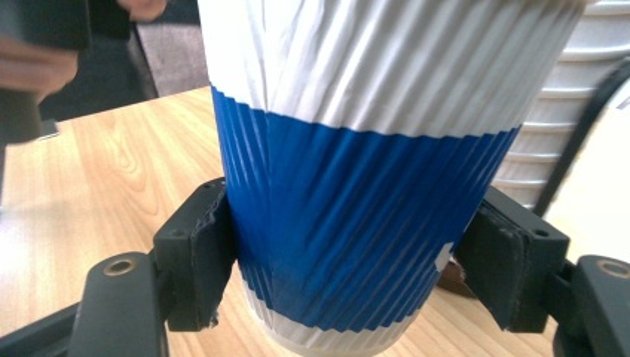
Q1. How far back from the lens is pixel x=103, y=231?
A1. 0.239 m

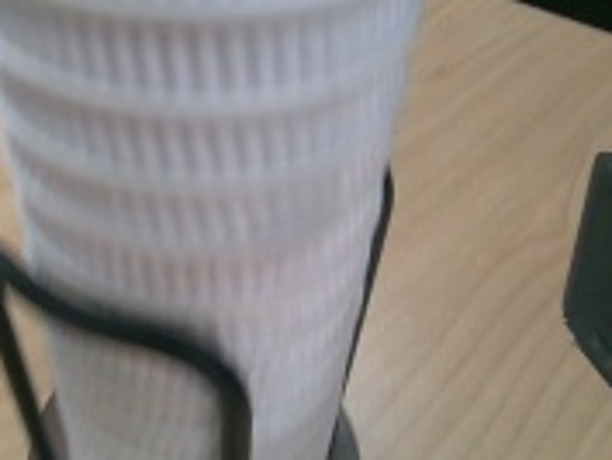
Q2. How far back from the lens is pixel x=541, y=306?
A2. 0.325 m

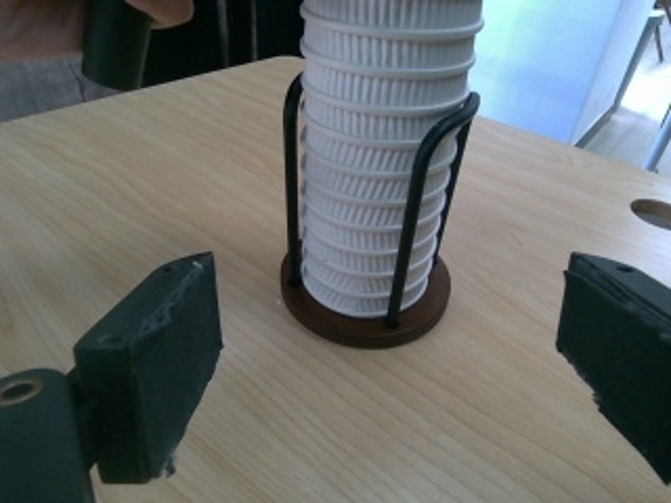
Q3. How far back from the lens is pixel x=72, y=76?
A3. 1.168 m

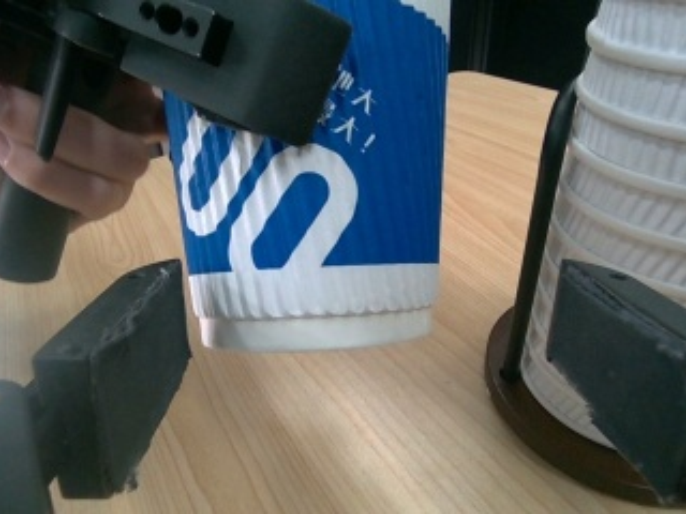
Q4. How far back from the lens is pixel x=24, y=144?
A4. 0.132 m

